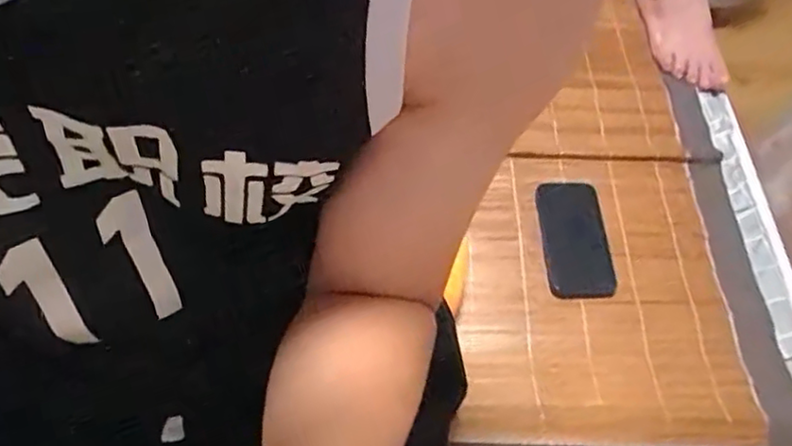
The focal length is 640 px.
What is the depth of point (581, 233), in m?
0.767
